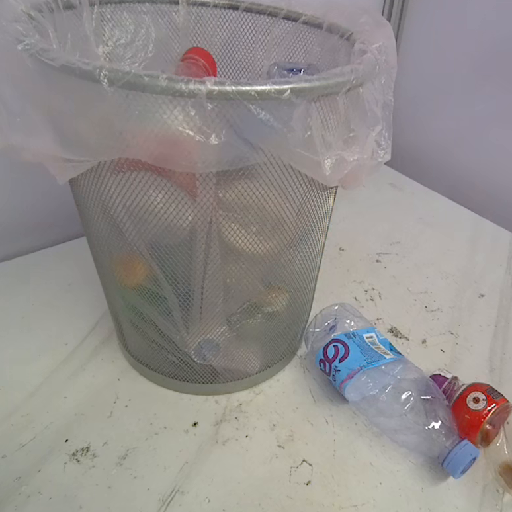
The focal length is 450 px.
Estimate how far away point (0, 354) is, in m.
0.460
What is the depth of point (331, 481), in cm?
39.4
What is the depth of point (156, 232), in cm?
32.6
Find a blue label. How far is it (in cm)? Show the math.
Location: (356, 350)
Endpoints: (323, 372), (384, 336)
Span in the image = sqrt((384 - 323)**2 + (372 - 336)**2) = 71 px
True span ~ 7.5 cm
Depth = focal length * true span / span in the image = 450 * 7.5 / 71 = 47.5 cm
